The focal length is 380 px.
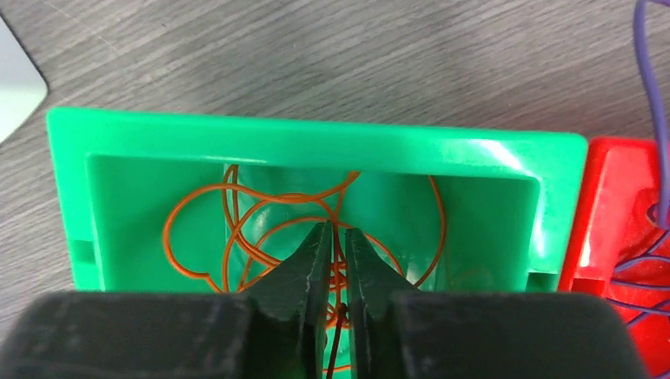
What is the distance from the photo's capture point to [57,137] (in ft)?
0.284

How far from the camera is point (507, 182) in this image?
0.303ft

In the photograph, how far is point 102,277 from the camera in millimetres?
96

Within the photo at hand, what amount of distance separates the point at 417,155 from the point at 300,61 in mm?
92

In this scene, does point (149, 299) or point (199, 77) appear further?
point (199, 77)

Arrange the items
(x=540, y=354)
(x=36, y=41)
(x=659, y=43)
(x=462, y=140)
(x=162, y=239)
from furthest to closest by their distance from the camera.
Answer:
(x=36, y=41) > (x=659, y=43) > (x=162, y=239) > (x=462, y=140) > (x=540, y=354)

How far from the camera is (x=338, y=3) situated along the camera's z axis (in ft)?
0.485

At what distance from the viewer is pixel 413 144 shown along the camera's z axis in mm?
80

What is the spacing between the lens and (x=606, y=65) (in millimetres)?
143

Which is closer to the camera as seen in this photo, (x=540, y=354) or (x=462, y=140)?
(x=540, y=354)

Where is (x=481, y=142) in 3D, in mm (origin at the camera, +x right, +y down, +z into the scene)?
(31, -10, 79)

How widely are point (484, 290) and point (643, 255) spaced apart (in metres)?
0.098

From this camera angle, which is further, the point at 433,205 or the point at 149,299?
the point at 433,205

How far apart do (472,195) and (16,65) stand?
189mm

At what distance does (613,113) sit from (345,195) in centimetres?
11.4

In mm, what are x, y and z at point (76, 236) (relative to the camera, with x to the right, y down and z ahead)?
(-64, 12, 93)

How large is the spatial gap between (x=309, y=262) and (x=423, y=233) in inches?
3.02

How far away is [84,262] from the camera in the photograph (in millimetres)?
96

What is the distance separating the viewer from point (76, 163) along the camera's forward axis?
8.8 cm

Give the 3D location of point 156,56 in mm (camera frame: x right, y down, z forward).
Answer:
(-75, -56, 160)

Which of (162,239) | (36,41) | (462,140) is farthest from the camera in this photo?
(36,41)

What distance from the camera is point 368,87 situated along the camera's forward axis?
0.507 feet

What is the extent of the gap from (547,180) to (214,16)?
0.456ft
